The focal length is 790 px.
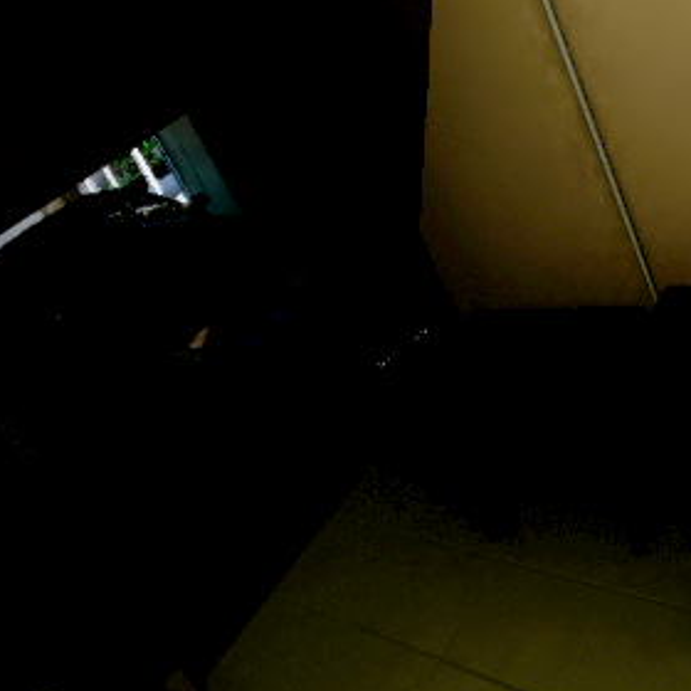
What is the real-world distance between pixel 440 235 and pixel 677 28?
1.41 metres

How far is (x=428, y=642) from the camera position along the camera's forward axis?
3.30m

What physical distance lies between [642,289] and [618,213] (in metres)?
0.35

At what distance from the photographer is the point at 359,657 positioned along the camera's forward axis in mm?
3394

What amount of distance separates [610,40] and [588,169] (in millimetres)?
509

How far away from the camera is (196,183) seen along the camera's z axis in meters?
7.45

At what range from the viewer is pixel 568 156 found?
9.65 ft

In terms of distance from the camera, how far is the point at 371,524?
400 cm

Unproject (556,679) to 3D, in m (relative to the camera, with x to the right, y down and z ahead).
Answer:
(0.72, 1.12, 2.95)

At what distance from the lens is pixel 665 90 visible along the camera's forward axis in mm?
2572

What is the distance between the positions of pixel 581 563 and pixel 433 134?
181 centimetres

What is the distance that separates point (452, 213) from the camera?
11.4 feet

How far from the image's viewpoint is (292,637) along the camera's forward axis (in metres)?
3.64

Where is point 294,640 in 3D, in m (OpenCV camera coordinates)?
(-0.23, 1.25, 3.62)

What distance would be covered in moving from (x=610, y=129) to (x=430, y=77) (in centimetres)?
72

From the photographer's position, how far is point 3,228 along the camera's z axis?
2802mm

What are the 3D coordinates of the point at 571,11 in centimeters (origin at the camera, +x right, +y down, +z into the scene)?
(75, -113, 256)
